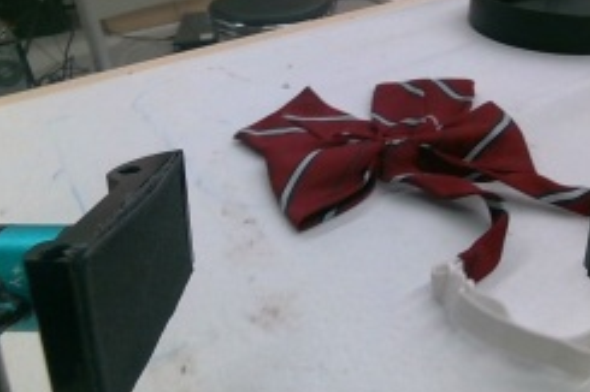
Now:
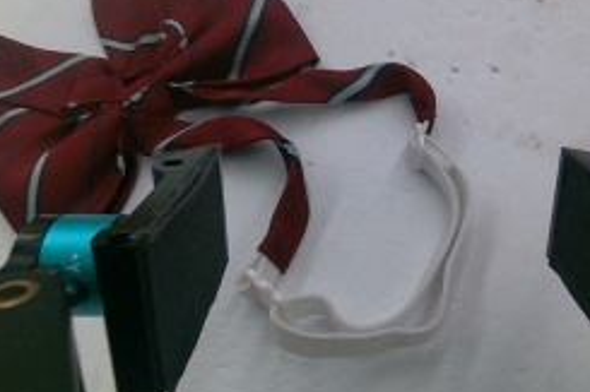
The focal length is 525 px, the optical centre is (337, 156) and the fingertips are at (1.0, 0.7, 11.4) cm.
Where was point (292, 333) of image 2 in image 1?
[474, 307]
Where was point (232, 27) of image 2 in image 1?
[478, 130]
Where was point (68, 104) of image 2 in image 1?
[342, 133]
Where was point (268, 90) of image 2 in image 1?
[494, 175]
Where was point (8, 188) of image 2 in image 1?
[281, 164]
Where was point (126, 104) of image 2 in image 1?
[387, 143]
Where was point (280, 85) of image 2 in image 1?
[504, 175]
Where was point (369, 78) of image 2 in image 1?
[577, 194]
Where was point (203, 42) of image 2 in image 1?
[453, 130]
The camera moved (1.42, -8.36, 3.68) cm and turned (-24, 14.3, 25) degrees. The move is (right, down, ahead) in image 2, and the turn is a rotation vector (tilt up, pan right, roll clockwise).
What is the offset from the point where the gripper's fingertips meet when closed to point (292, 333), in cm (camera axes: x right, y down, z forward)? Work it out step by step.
Same point in image 1: (474, 307)
Lens distortion: small
Without the rotation = (474, 307) rotated by (24, -14.3, -25) degrees = (343, 46)
Disparity in y = 46 - 333 = -287 px
Pixels from centre = 46 - 156 = -110 px
Depth = (focal length * move down - pixels from centre * move ahead) / disparity = (525 * (-8.36) - (-110) * 3.68) / (-287) = (-4389 - (-404.8)) / (-287) = -3984.2 / (-287) = 13.9 cm
Right of the camera = (x - centre x) * depth / focal length = (292 - 337) * 13.9 / 525 = -1.2 cm
Down from the camera = (y - centre y) * depth / focal length = (333 - 156) * 13.9 / 525 = 4.7 cm
From the fingertips = (right, down, depth) - fingertips = (-1.2, 4.7, 13.9) - (1.0, 0.7, 11.4) = (-2.2, 4.0, 2.5) cm
Between the fingers? no
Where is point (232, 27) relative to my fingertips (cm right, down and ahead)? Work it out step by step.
Same point in image 1: (478, 130)
Lens distortion: small
Without the rotation = (478, 130) rotated by (24, -14.3, -25) degrees = (278, -135)
Disparity in y = -135 - 27 = -162 px
Pixels from centre = -135 - 156 = -291 px
Depth = (focal length * move down - pixels from centre * move ahead) / disparity = (525 * (-8.36) - (-291) * 3.68) / (-162) = (-4389 - (-1070.88)) / (-162) = -3318.12 / (-162) = 20.5 cm
Right of the camera = (x - centre x) * depth / focal length = (232 - 337) * 20.5 / 525 = -4.1 cm
Down from the camera = (y - centre y) * depth / focal length = (27 - 156) * 20.5 / 525 = -5.0 cm
From the fingertips = (right, down, depth) - fingertips = (-4.1, -5.0, 20.5) - (1.0, 0.7, 11.4) = (-5.1, -5.7, 9.1) cm
Between the fingers? no
